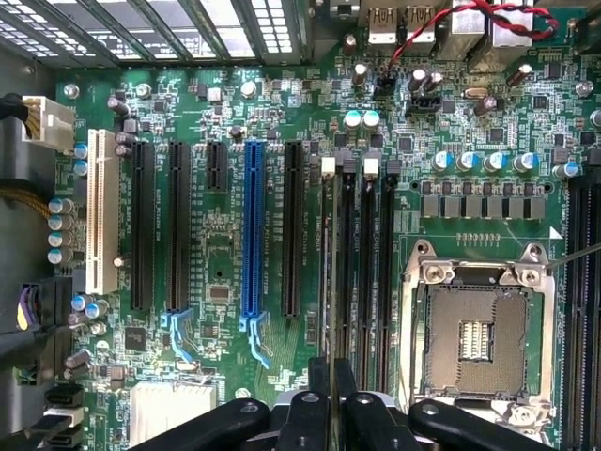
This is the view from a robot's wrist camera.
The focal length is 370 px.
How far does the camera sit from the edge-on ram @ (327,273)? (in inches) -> About 7.7 in
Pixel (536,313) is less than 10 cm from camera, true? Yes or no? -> No
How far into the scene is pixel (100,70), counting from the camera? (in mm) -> About 205 mm
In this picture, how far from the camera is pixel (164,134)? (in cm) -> About 20.3 cm
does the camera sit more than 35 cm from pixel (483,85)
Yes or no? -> No
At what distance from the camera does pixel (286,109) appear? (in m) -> About 0.198 m
